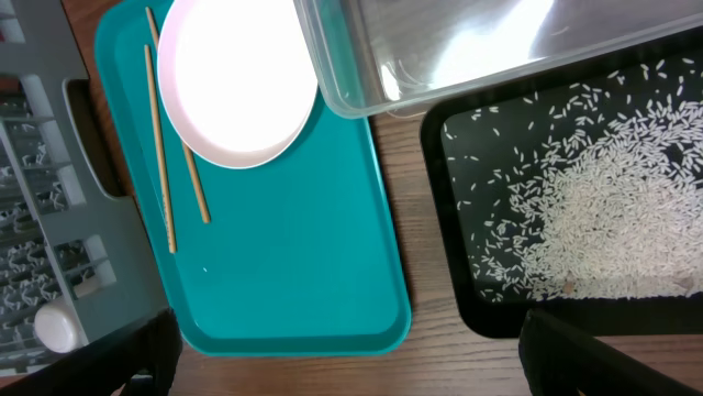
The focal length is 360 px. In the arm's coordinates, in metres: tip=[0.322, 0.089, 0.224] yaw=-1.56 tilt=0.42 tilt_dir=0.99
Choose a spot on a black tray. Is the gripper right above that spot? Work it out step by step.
Black tray: at (670, 315)
Where the gripper would land: (441, 188)
Gap right in the picture ≈ 0.166 m
Gap up in the picture ≈ -0.079 m
Picture right, in the arm's axes = (cos(yaw), sin(yaw)) = (cos(-1.56), sin(-1.56)) = (0.011, -1.000)
Picture up, in the arm's axes = (-sin(yaw), cos(yaw)) = (1.000, 0.011)
Move = gap right × picture right + gap up × picture up = 0.166 × (0.011, -1.000) + (-0.079) × (1.000, 0.011) = (-0.077, -0.167) m
New position = tip + move = (0.322, 0.089) + (-0.077, -0.167) = (0.245, -0.078) m
Length of the move = √((-0.077)² + (-0.167)²) = 0.184 m
Lined up (within 0.02 m)? 0.184 ≥ 0.02, so no
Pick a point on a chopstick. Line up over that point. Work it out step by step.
Chopstick: at (196, 176)
Where the gripper would land: (441, 188)
Gap right in the picture ≈ -0.268 m
Gap up in the picture ≈ -0.007 m (measured in the arm's xy plane; from this camera angle, the point appears above the landing spot)
Picture right, in the arm's axes = (cos(yaw), sin(yaw)) = (cos(-1.56), sin(-1.56)) = (0.011, -1.000)
Picture up, in the arm's axes = (-sin(yaw), cos(yaw)) = (1.000, 0.011)
Move = gap right × picture right + gap up × picture up = -0.268 × (0.011, -1.000) + (-0.007) × (1.000, 0.011) = (-0.010, 0.268) m
New position = tip + move = (0.322, 0.089) + (-0.010, 0.268) = (0.312, 0.357) m
Length of the move = √((-0.010)² + 0.268²) = 0.268 m
Already lined up (within 0.02 m)? 0.268 ≥ 0.02, so no
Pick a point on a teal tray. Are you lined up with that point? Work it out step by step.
Teal tray: at (281, 274)
Where the gripper would land: (441, 188)
Gap right in the picture ≈ -0.162 m
Gap up in the picture ≈ -0.107 m
Picture right, in the arm's axes = (cos(yaw), sin(yaw)) = (cos(-1.56), sin(-1.56)) = (0.011, -1.000)
Picture up, in the arm's axes = (-sin(yaw), cos(yaw)) = (1.000, 0.011)
Move = gap right × picture right + gap up × picture up = -0.162 × (0.011, -1.000) + (-0.107) × (1.000, 0.011) = (-0.109, 0.161) m
New position = tip + move = (0.322, 0.089) + (-0.109, 0.161) = (0.213, 0.250) m
Length of the move = √((-0.109)² + 0.161²) = 0.194 m
Lined up (within 0.02 m)? 0.194 ≥ 0.02, so no
